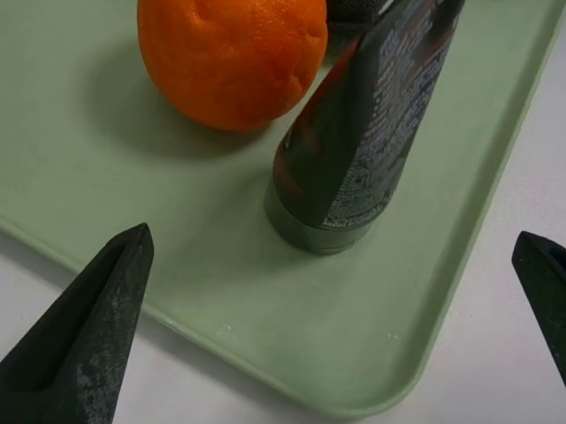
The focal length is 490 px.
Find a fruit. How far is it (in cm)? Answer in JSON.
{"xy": [230, 35], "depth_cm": 16.5}
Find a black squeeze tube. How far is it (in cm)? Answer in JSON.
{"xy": [344, 146], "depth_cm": 13.1}
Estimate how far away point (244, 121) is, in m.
0.196
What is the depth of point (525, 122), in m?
0.261
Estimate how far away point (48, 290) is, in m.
0.184
